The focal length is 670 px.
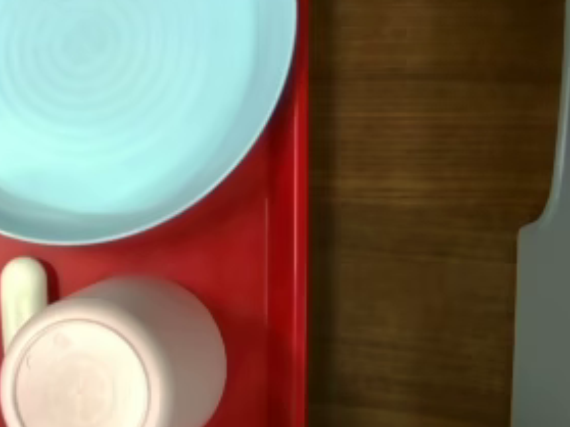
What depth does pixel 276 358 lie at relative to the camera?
273 millimetres

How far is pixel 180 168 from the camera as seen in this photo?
0.282 m

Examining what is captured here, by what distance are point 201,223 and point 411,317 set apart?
93 millimetres

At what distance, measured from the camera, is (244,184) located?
0.285 metres

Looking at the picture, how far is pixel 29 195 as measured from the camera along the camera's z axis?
0.283 metres

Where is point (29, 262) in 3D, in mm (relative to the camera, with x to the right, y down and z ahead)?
(-111, 21, 275)

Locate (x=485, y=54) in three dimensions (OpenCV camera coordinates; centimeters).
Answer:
(7.8, -6.4, 29.3)

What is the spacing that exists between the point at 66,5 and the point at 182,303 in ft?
0.483

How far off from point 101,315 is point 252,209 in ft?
0.338

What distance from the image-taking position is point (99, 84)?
28.8cm

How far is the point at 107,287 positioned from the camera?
0.785ft

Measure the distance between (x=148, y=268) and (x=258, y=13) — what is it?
118 mm

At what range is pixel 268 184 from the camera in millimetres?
285

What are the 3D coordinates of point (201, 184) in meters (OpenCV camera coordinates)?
(-0.034, -0.012, 0.270)

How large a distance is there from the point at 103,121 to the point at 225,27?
0.067 meters

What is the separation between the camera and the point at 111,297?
0.695 ft

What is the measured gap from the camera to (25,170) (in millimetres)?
284

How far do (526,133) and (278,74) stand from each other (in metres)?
0.101
